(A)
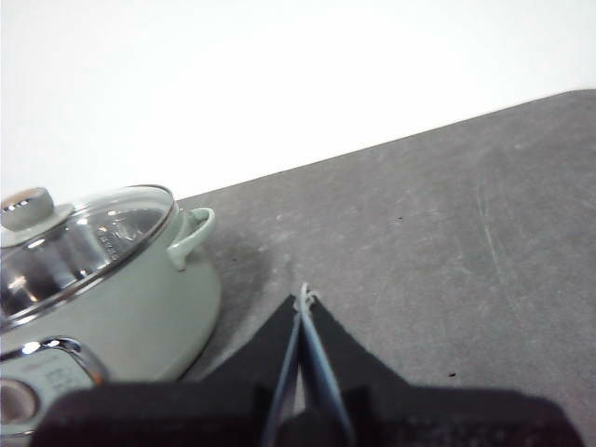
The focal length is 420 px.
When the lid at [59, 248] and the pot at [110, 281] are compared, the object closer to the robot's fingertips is the pot.
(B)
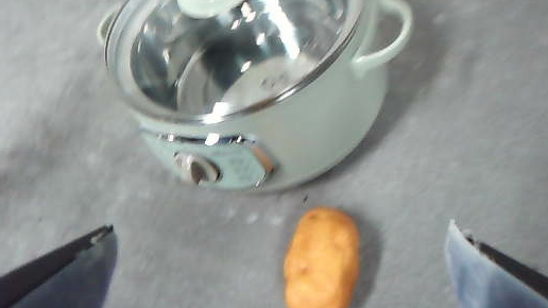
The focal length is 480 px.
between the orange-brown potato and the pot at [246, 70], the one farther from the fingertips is the pot.
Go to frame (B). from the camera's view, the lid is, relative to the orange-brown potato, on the left.
